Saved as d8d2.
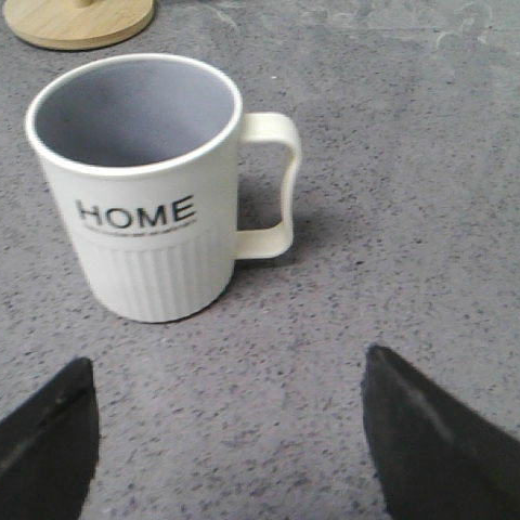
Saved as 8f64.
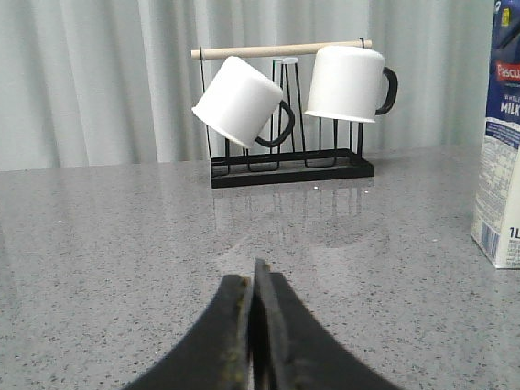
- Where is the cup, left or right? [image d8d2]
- left
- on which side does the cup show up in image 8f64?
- right
